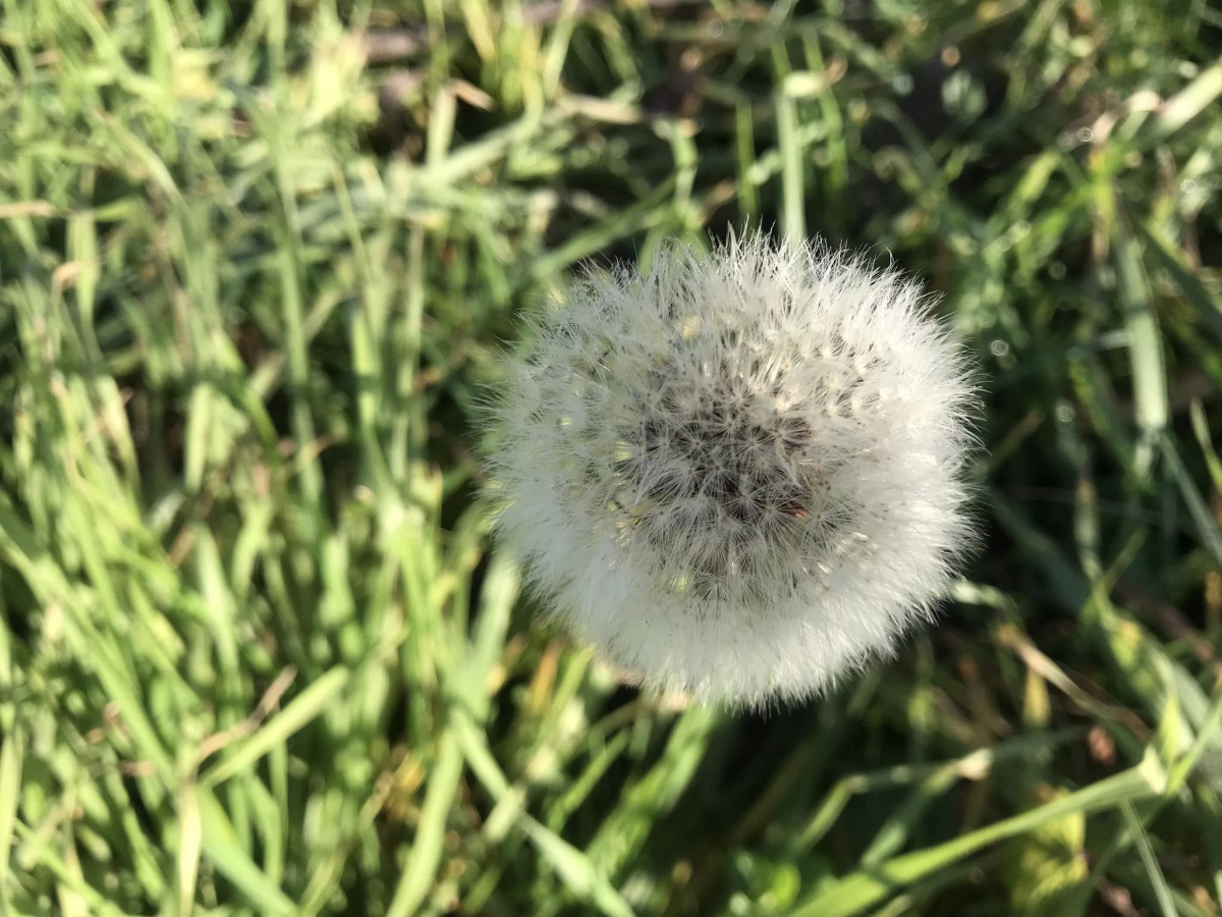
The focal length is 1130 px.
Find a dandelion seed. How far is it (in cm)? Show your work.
Pixel: (739, 467)
Edge pixels: (497, 482), (970, 445)
Size in the image = sqrt((970 - 497)**2 + (482 - 445)**2) = 474 px
Physical size ~ 4.4 cm
Depth = focal length * physical size / size in the image = 1130 * 4.4 / 474 = 10.5 cm
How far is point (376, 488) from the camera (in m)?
0.144
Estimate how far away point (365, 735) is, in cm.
14.1
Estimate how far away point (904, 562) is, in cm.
10.6
